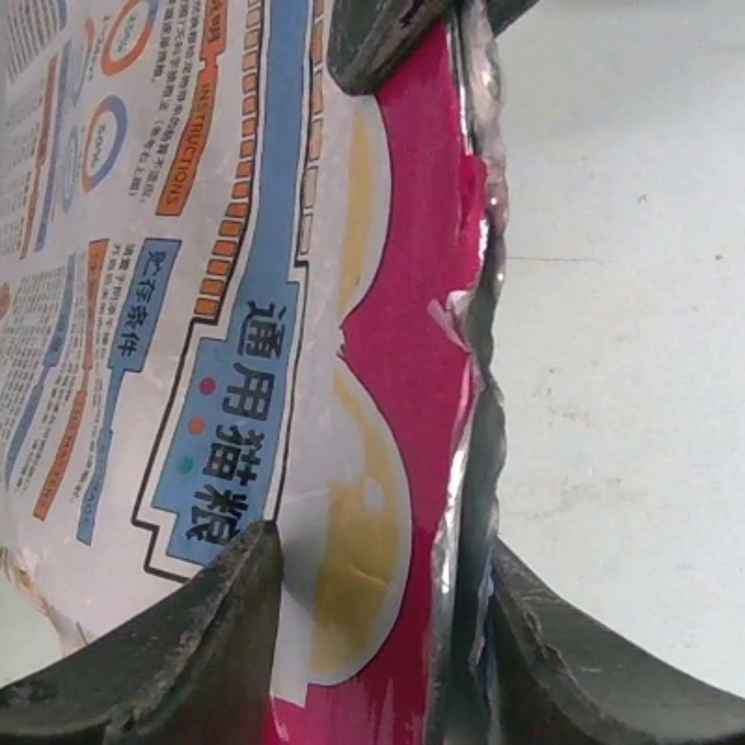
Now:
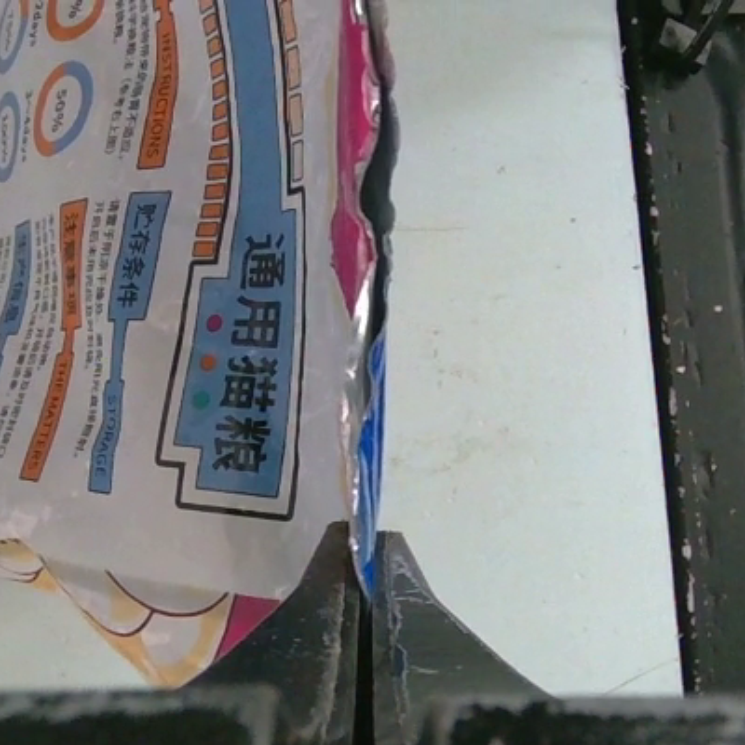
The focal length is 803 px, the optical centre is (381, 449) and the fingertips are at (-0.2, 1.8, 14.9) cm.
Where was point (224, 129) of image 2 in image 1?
[245, 188]
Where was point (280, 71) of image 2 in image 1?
[304, 141]
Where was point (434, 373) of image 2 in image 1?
[546, 413]
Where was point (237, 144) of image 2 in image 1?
[255, 205]
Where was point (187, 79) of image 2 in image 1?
[217, 132]
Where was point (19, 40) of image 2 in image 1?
[84, 73]
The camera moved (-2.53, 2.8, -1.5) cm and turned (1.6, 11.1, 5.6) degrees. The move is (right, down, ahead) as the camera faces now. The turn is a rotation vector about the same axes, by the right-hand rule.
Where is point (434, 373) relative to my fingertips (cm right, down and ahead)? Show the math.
In image 1: (546, 413)
Lens distortion: small
Corrected for the turn = (546, 413) rotated by (-1.6, -11.1, -5.6) degrees = (385, 428)
Shift in y = 428 - 373 = 55 px
Pixels from centre = 428 - 449 = -21 px
Depth = (focal length * move down - pixels from centre * move ahead) / shift = (803 * 2.8 - (-21) * (-1.5)) / 55 = (2248.4 - 31.5) / 55 = 2216.9 / 55 = 40.3 cm
Right of the camera = (x - centre x) * depth / focal length = (434 - 381) * 40.3 / 803 = 2.7 cm
Down from the camera = (y - centre y) * depth / focal length = (373 - 449) * 40.3 / 803 = -3.8 cm
From the fingertips = (right, down, depth) - fingertips = (2.7, -3.8, 40.3) - (-0.2, 1.8, 14.9) = (2.9, -5.6, 25.4) cm
If I closed now, would that point be between the fingertips? no
